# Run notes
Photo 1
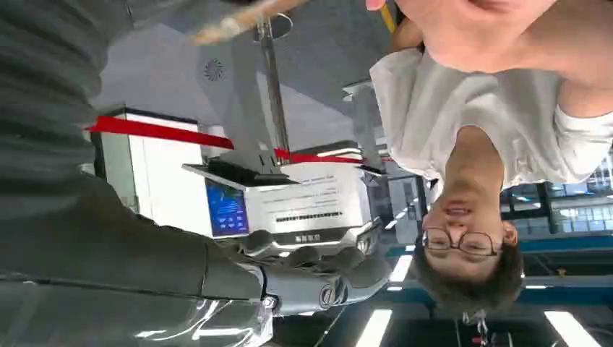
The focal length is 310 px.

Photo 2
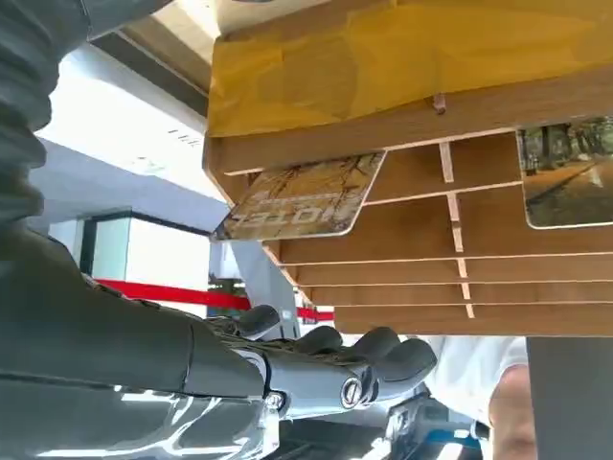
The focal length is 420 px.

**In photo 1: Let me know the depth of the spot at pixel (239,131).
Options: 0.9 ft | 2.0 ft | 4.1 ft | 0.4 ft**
4.1 ft

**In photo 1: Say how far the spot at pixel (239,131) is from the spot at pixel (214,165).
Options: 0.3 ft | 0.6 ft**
0.6 ft

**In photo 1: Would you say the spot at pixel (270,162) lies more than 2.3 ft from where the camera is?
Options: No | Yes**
Yes

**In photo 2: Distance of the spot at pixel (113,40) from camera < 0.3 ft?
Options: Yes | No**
No

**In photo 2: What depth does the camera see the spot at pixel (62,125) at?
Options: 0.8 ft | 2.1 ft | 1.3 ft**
0.8 ft

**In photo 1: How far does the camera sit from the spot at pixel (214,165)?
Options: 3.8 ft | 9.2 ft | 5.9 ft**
3.8 ft

